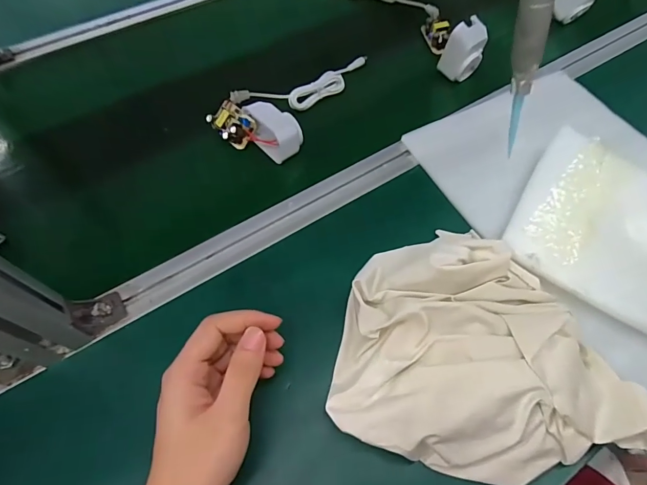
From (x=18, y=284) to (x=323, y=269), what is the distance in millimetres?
242

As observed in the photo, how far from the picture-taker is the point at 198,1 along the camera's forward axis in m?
0.651

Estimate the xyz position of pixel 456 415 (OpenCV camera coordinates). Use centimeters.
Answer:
(9.1, 11.8, 26.4)

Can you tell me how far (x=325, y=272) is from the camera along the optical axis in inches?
16.01

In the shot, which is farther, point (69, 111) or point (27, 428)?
point (69, 111)

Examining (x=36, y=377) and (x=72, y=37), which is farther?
(x=72, y=37)

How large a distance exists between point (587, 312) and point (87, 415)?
1.550 ft

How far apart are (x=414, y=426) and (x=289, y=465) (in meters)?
0.107

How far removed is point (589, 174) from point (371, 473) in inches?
13.86

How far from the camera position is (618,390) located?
0.289 meters

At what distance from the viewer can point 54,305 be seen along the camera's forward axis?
322mm

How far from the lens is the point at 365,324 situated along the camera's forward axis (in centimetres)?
30.8

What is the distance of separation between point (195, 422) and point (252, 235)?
0.194m

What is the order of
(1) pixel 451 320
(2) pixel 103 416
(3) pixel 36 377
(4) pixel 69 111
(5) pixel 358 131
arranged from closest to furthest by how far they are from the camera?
(1) pixel 451 320
(3) pixel 36 377
(2) pixel 103 416
(5) pixel 358 131
(4) pixel 69 111

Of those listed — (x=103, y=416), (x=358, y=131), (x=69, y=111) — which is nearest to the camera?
(x=103, y=416)

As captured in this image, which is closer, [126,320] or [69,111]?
[126,320]

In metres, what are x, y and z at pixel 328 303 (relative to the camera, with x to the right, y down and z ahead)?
(0.006, 0.061, 0.396)

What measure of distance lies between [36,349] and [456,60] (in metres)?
0.515

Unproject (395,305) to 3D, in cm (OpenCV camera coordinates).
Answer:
(5.9, 5.0, 31.5)

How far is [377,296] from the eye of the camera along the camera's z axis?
0.327m

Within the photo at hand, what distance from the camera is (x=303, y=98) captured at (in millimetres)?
491

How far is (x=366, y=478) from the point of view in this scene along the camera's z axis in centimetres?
30.1

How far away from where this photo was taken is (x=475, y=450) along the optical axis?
268mm
